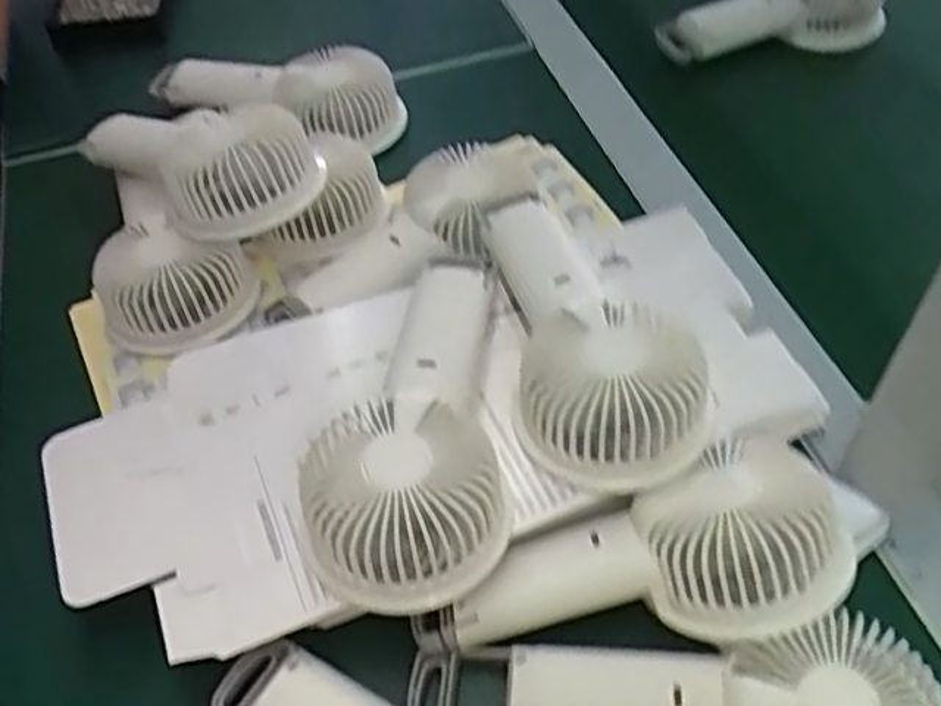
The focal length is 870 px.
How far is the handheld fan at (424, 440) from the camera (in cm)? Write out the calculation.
Endpoints: (423, 269), (446, 605)
Real span ≈ 15.1 cm
Apparent span = √((446 - 423)² + (605 - 269)²) = 337 px
Distance from the camera = focal length × real span / apparent span = 870 × 15.1 / 337 = 39.0 cm
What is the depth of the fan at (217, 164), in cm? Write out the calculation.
Endpoints: (82, 155), (309, 138)
Real span ≈ 13.2 cm
Apparent span = √((309 - 82)² + (155 - 138)²) = 228 px
Distance from the camera = focal length × real span / apparent span = 870 × 13.2 / 228 = 50.4 cm
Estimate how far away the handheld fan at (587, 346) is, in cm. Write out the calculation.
Endpoints: (534, 196), (584, 487)
Real span ≈ 14.1 cm
Apparent span = √((584 - 534)² + (487 - 196)²) = 295 px
Distance from the camera = focal length × real span / apparent span = 870 × 14.1 / 295 = 41.6 cm
